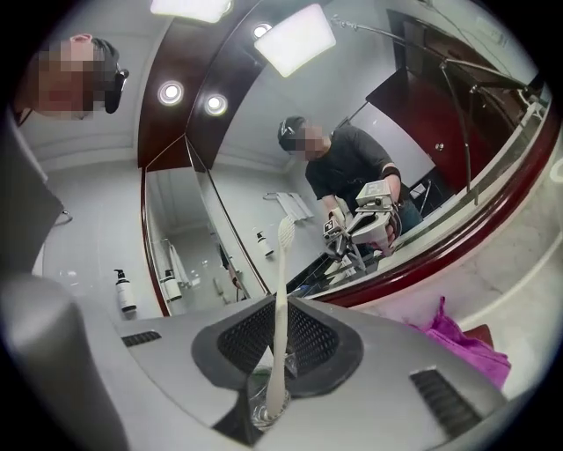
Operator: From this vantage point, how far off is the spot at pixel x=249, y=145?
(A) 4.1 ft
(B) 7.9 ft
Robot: A
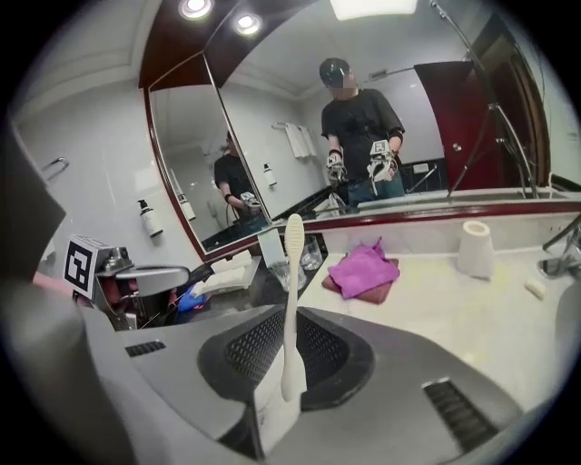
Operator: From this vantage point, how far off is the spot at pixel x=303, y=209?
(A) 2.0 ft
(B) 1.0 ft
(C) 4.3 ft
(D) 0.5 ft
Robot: C
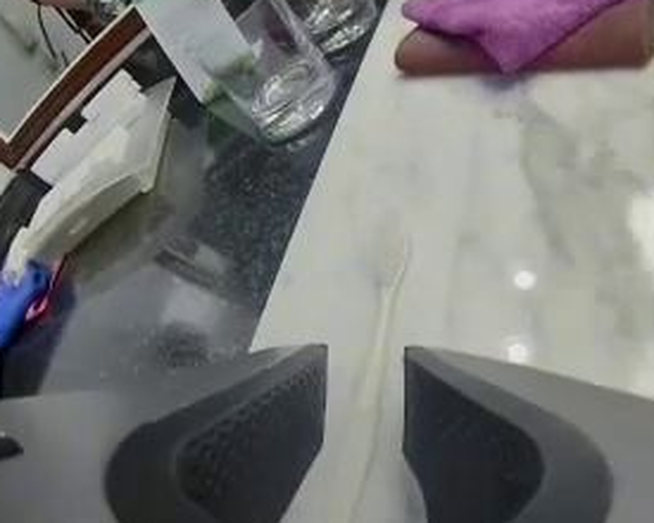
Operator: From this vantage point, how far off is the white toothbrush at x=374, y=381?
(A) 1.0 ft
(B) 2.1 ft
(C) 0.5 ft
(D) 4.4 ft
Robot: C
